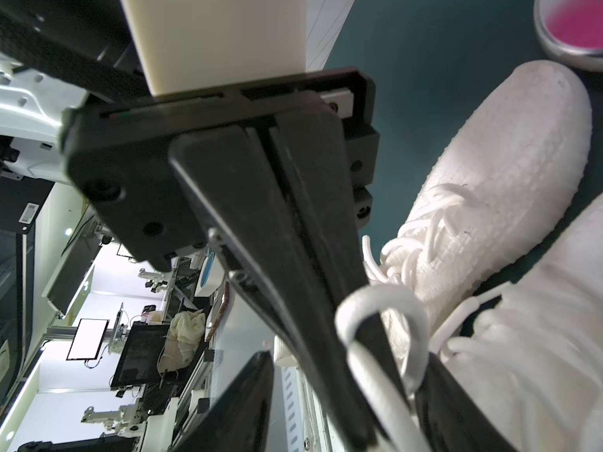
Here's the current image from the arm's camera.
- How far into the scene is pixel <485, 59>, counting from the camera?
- approximately 211mm
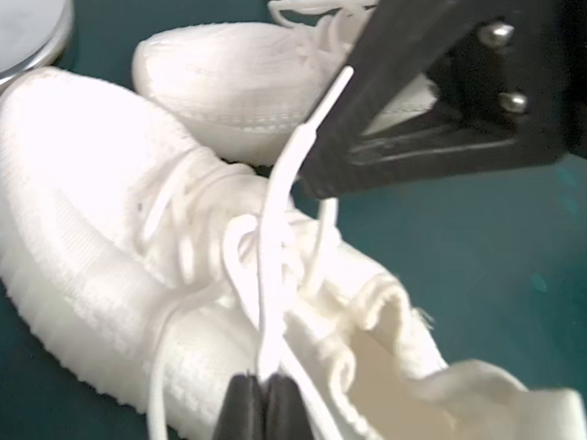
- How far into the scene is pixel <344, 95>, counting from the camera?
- approximately 131mm
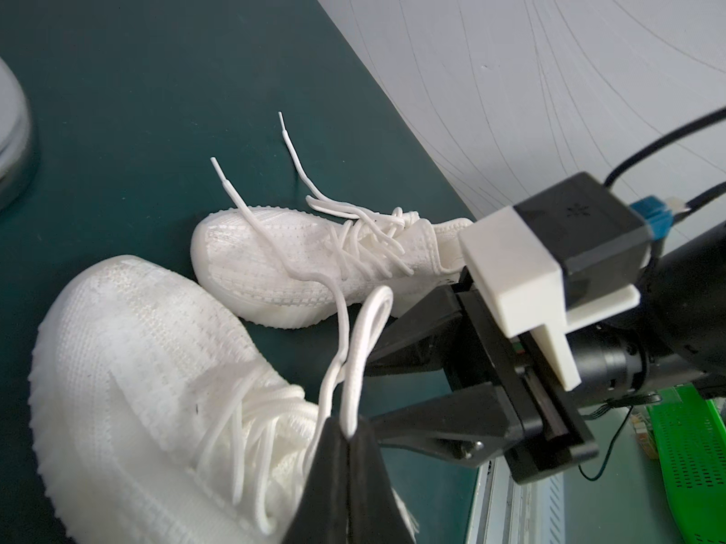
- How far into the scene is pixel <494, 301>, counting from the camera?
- approximately 117mm
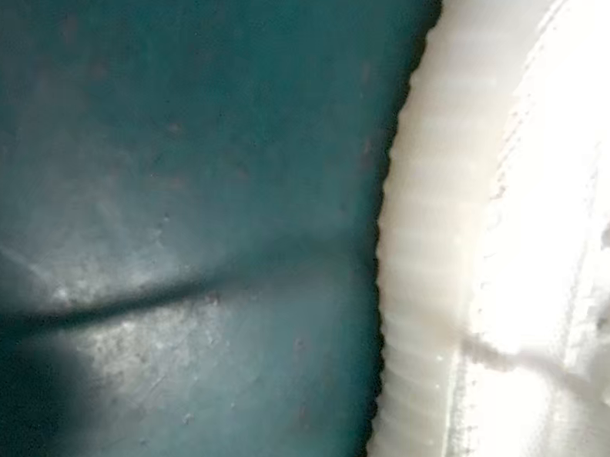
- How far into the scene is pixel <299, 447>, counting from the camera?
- approximately 150mm
